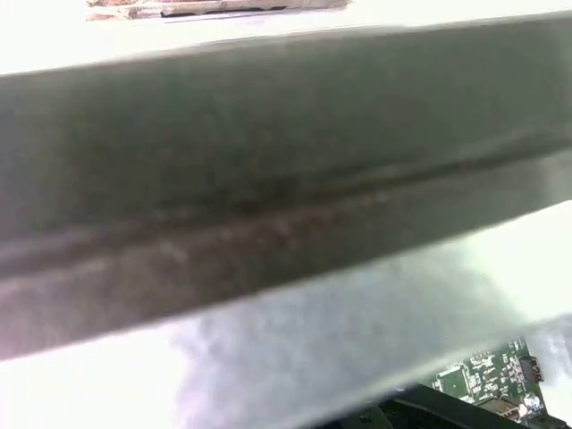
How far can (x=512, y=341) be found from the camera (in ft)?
0.627

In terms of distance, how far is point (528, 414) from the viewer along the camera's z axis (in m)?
0.187

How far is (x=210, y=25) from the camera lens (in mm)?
201

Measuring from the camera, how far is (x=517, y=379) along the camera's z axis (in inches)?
7.42

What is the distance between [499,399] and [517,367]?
0.021 meters

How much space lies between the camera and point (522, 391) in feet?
0.618

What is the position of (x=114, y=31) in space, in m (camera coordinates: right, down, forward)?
(-0.091, -0.101, 0.189)

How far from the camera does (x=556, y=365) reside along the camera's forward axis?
211 millimetres

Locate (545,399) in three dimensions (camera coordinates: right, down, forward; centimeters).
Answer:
(15.3, 10.6, 20.5)

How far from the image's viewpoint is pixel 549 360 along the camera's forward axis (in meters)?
0.210

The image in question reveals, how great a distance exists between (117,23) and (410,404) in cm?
23.1

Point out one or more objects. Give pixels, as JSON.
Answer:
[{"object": "grey case wall", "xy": [269, 179]}]

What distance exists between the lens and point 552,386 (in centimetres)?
20.8
